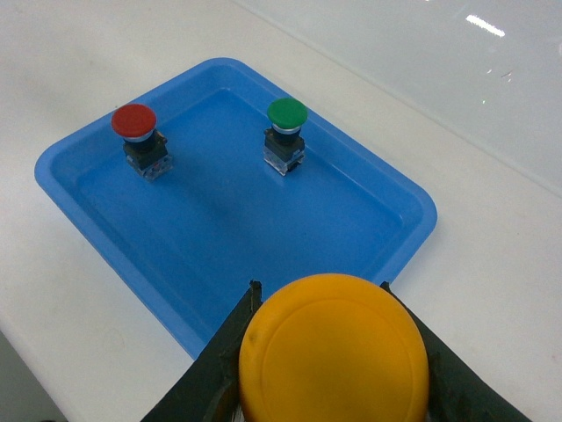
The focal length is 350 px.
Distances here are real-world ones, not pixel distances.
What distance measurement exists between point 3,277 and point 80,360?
0.11m

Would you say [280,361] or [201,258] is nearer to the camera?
[280,361]

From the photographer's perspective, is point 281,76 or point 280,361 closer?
point 280,361

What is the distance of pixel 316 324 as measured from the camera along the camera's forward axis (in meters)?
0.07

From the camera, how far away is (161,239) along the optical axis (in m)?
0.33

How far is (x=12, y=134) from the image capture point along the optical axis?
15.15 inches

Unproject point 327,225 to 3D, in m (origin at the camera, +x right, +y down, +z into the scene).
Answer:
(0.040, 0.008, 0.354)

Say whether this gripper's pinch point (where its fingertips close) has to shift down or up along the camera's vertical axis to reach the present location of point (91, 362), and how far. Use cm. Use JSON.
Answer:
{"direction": "down", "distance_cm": 9.2}

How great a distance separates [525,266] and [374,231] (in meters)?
0.16

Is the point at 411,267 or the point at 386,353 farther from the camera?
the point at 411,267

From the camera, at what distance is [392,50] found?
46.1cm

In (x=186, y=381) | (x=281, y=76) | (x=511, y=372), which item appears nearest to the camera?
(x=186, y=381)

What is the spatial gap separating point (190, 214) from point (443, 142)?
316mm

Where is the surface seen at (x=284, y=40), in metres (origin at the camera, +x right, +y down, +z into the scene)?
(-0.005, -0.259, 0.513)

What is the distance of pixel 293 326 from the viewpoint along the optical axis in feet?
0.23

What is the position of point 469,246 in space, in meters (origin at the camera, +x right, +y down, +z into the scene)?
(0.186, 0.030, 0.358)

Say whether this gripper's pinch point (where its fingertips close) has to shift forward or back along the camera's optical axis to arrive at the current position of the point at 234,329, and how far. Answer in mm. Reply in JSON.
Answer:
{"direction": "back", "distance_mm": 24}

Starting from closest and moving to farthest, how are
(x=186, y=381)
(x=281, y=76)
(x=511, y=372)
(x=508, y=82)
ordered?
(x=186, y=381)
(x=511, y=372)
(x=508, y=82)
(x=281, y=76)

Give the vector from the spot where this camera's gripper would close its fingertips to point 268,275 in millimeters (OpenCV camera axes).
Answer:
(-27, 30, 220)

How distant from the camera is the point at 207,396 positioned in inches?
2.41

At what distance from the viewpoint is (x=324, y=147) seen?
0.39m

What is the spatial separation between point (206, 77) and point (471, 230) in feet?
1.14

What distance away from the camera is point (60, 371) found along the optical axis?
27.1cm

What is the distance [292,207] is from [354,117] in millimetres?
162

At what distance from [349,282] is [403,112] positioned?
0.43 metres

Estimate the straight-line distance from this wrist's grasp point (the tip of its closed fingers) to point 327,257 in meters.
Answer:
0.24

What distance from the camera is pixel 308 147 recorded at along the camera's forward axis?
1.320 ft
